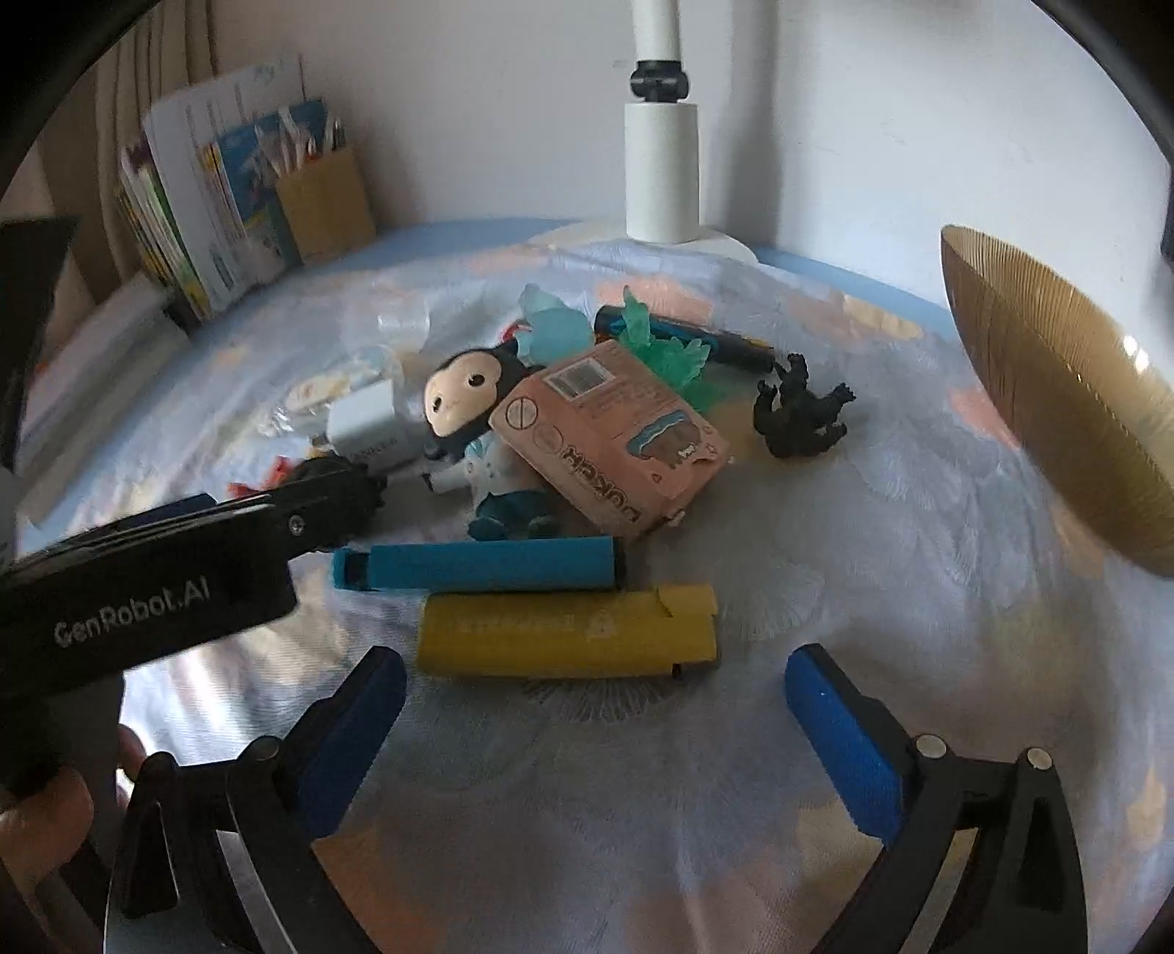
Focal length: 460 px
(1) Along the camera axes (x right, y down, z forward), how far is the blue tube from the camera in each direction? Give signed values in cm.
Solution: (-2.8, 1.5, 11.5)
